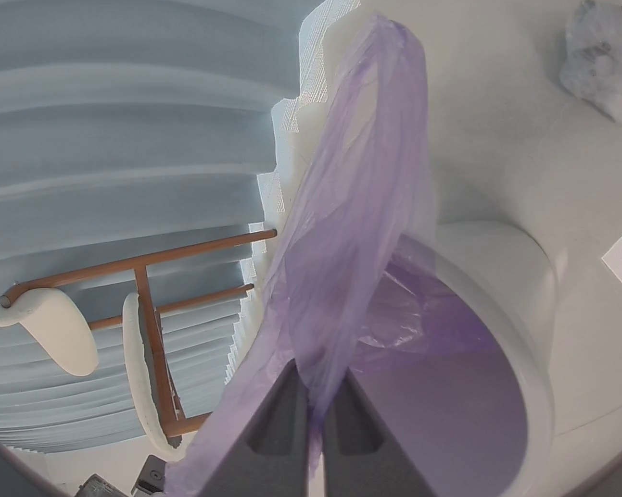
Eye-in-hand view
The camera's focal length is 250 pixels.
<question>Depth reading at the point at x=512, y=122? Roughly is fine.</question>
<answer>approx. 21 centimetres</answer>
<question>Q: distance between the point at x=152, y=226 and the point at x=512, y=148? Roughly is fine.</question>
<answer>approx. 70 centimetres</answer>
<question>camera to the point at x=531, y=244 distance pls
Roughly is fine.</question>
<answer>approx. 22 centimetres</answer>
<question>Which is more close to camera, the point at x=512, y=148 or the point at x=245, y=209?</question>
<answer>the point at x=512, y=148</answer>
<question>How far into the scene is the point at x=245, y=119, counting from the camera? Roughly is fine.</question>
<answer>approx. 54 centimetres</answer>
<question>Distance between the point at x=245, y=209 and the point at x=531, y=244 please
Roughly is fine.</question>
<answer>approx. 63 centimetres</answer>
